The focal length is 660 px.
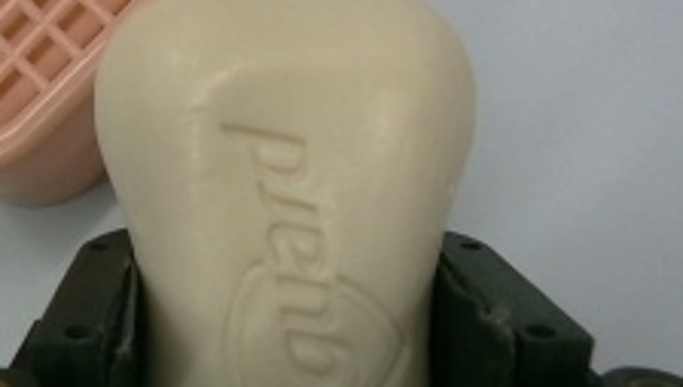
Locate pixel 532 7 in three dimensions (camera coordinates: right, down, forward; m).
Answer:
(0.041, -0.041, 0.160)

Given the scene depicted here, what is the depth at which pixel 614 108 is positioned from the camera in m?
0.158

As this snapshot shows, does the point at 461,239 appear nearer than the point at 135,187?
No

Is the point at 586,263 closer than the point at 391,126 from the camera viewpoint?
No

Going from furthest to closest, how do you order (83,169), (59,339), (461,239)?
1. (83,169)
2. (461,239)
3. (59,339)

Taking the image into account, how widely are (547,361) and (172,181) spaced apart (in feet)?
0.153

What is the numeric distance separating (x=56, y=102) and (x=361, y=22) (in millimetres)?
64

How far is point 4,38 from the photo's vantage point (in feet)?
0.429

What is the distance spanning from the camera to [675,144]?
0.519ft

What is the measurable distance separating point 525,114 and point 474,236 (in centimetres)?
2.9

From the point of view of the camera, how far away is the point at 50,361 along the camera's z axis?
2.60 inches

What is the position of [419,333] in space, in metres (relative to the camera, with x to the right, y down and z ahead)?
(0.010, 0.019, 0.089)

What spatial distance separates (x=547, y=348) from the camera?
0.074 m

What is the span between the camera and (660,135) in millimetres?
158

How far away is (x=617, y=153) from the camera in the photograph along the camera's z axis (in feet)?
0.514

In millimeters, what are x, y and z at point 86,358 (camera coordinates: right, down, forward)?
(-27, 18, 66)

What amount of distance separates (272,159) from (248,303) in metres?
0.017

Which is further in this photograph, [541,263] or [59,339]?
[541,263]

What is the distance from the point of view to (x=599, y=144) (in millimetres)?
157

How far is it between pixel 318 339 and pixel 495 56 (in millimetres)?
99

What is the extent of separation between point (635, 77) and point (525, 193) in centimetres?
3.5

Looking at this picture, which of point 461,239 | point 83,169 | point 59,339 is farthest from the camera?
point 83,169

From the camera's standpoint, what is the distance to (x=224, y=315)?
0.078 m
